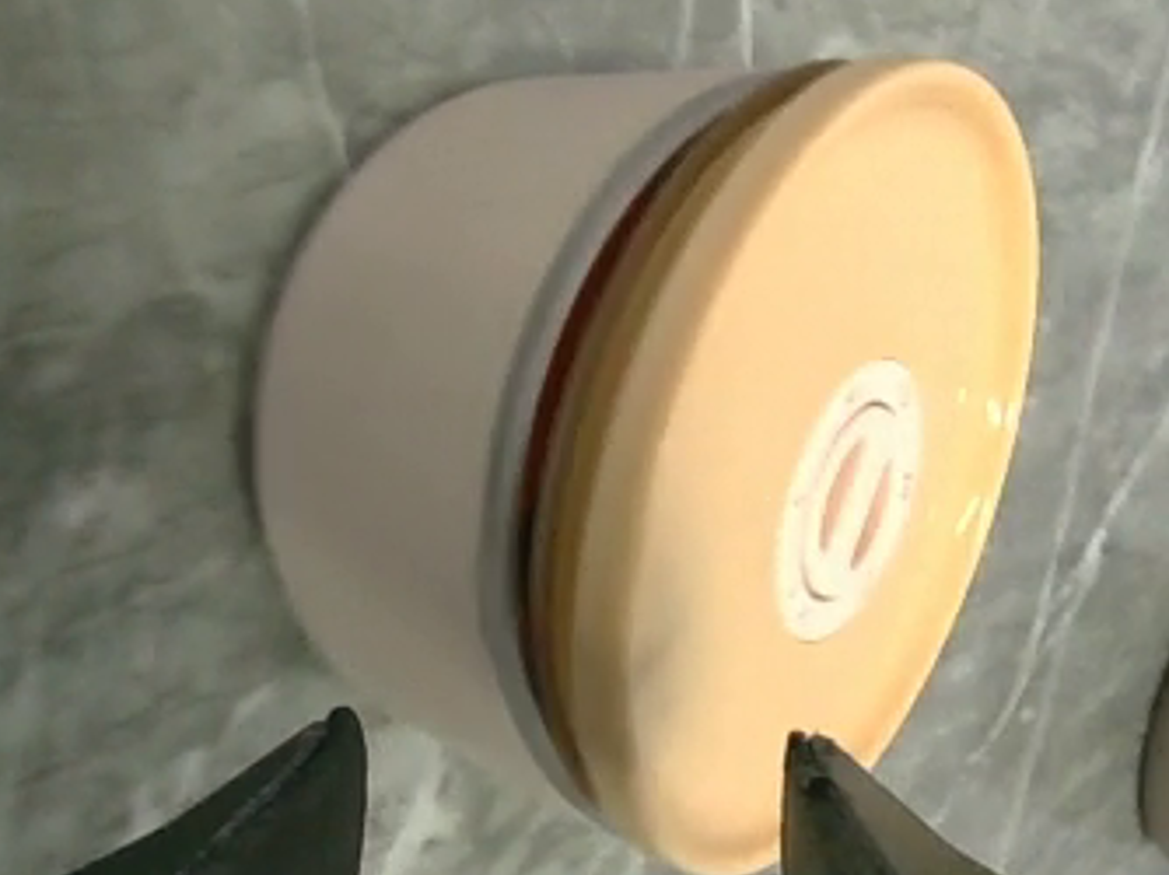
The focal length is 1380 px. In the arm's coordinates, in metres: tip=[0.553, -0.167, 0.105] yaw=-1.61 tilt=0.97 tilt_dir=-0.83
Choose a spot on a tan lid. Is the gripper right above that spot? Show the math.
Tan lid: pixel (796, 400)
Spot straight below the gripper: (179, 602)
Offset right in the picture ≈ 0.047 m
Offset up in the picture ≈ 0.034 m
Picture right, in the arm's axes = (cos(yaw), sin(yaw)) = (cos(-1.61), sin(-1.61)) = (-0.039, -0.999)
Picture up, in the arm's axes = (-sin(yaw), cos(yaw)) = (0.999, -0.039)
Move = offset right · picture right + offset up · picture up = 0.047 · (-0.039, -0.999) + 0.034 · (0.999, -0.039) = (0.032, -0.048) m
Target = tip + move = (0.553, -0.167) + (0.032, -0.048) = (0.585, -0.215) m
Distance to move = √(0.032² + (-0.048)²) = 0.058 m
Lined up (within 0.02 m)? 0.058 ≥ 0.02, so no
